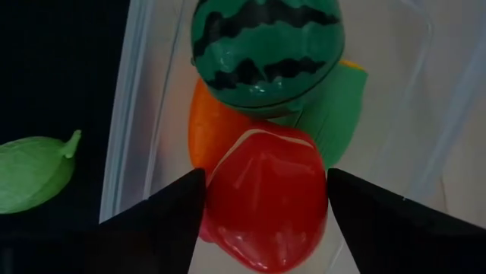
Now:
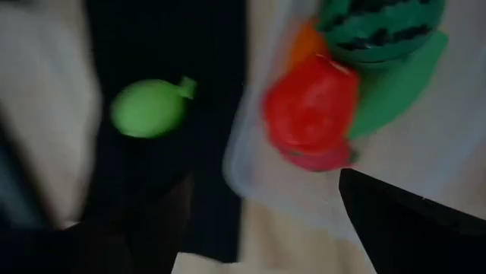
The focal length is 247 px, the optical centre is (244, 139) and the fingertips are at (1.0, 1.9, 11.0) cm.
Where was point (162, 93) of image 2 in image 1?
[40, 157]
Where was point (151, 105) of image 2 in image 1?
[23, 174]
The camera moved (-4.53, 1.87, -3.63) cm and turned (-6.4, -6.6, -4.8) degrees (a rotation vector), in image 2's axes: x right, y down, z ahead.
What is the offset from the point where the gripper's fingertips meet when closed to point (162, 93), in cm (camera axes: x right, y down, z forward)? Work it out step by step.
Same point in image 1: (40, 157)
Lens distortion: small
Without the rotation = (40, 157) rotated by (6.4, 6.6, 4.8) degrees = (84, 114)
Disparity in x = 84 − 162 = -78 px
Pixels from centre = 84 − 244 = -160 px
Depth = (focal length × move right − pixels from centre × move ahead) ÷ disparity = (247 × (-4.53) − (-160) × (-3.63)) ÷ (-78) = (-1118.91 − 580.8) ÷ (-78) = -1699.71 ÷ (-78) = 21.8 cm
Right of the camera ≈ -7.4 cm
Down from the camera ≈ -4.0 cm
Offset = (right, down, depth) − fingertips = (-7.4, -4.0, 21.8) − (1.0, 1.9, 11.0) = (-8.4, -5.9, 10.8) cm
Between the fingers? no
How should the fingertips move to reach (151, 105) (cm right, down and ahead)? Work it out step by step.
Same point in image 1: (23, 174)
Lens distortion: small
Without the rotation = (23, 174) rotated by (6.4, 6.6, 4.8) degrees = (70, 129)
Disparity in x = 70 − 151 = -81 px
Pixels from centre = 70 − 244 = -174 px
Depth = (focal length × move right − pixels from centre × move ahead) ÷ disparity = (247 × (-4.53) − (-174) × (-3.63)) ÷ (-81) = (-1118.91 − 631.62) ÷ (-81) = -1750.53 ÷ (-81) = 21.6 cm
Right of the camera = (x − centre x) × depth ÷ focal length = (151 − 244) × 21.6 ÷ 247 = -8.1 cm
Down from the camera = (y − centre y) × depth ÷ focal length = (105 − 139) × 21.6 ÷ 247 = -3.0 cm
Offset = (right, down, depth) − fingertips = (-8.1, -3.0, 21.6) − (1.0, 1.9, 11.0) = (-9.1, -4.9, 10.6) cm
Between the fingers? no
